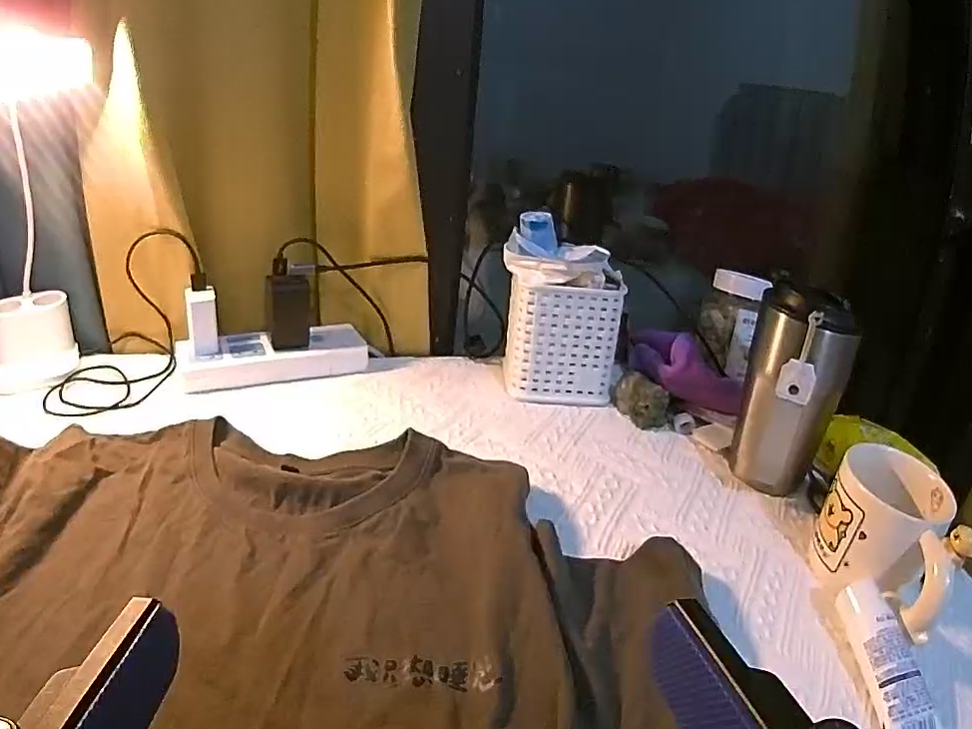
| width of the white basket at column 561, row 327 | 0.099 m |
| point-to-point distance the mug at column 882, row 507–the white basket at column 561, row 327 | 0.310 m |
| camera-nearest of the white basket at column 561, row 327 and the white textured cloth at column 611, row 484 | the white textured cloth |
